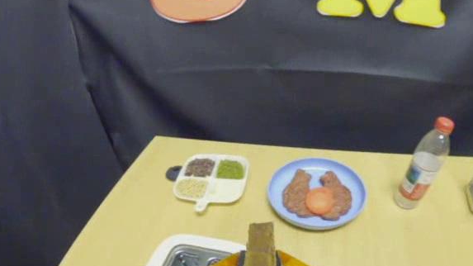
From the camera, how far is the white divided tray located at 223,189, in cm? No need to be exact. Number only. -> 55
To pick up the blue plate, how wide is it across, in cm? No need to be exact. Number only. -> 21
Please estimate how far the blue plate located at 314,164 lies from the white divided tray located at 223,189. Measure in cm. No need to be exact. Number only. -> 22
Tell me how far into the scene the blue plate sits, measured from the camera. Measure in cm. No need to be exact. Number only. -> 61
